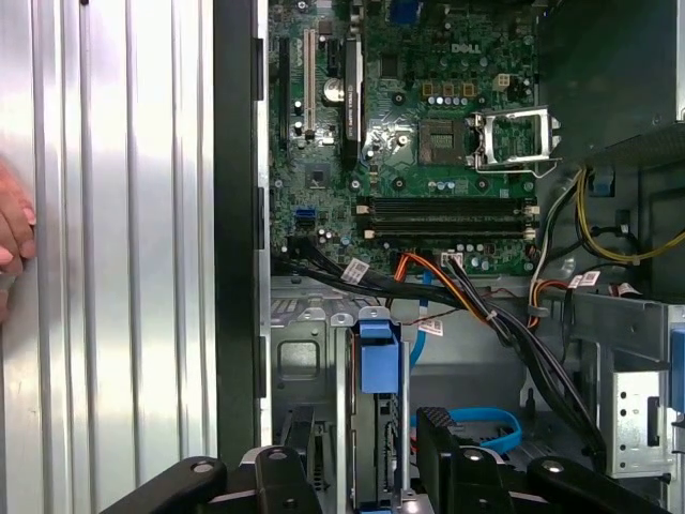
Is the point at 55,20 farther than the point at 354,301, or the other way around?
the point at 55,20

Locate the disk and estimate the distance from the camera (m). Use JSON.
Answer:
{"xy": [374, 428], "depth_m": 0.239}

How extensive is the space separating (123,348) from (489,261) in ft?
1.108

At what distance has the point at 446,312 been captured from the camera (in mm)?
339

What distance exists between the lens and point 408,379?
0.803ft

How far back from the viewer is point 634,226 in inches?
15.66

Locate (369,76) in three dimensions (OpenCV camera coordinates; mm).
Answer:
(26, -165, 373)

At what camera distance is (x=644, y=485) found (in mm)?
257

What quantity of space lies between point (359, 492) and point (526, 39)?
0.394 meters

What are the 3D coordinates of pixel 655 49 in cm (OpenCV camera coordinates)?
(19.3, -13.1, 25.7)

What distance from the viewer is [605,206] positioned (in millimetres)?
398

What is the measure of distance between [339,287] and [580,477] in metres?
0.224

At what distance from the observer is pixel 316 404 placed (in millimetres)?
387

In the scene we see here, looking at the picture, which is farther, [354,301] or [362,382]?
[354,301]

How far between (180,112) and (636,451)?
1.379ft

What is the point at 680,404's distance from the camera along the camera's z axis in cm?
23.4

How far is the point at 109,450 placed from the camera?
37.9 centimetres
